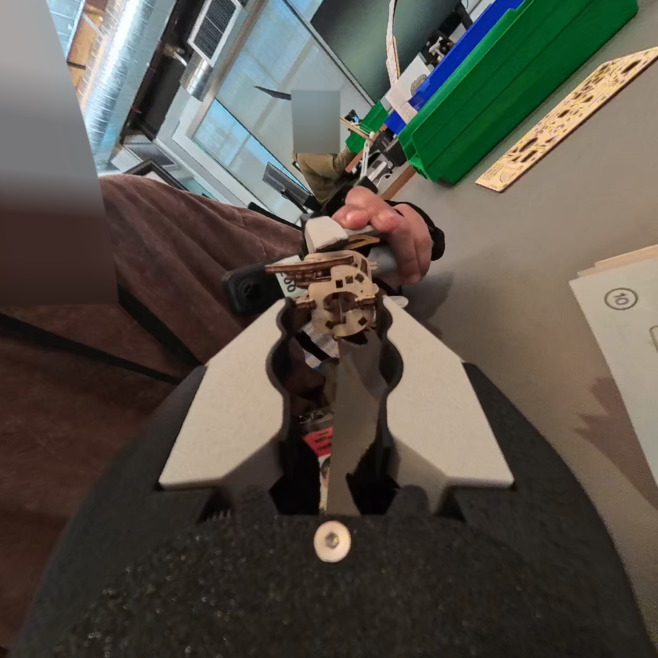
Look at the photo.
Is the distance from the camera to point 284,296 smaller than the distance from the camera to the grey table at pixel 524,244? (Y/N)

N

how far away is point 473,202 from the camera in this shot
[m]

0.376 metres

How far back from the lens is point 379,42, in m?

3.026 metres

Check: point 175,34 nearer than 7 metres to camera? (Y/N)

Y

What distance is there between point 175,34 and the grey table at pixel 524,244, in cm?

531.8 centimetres

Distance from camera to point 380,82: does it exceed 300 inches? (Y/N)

N

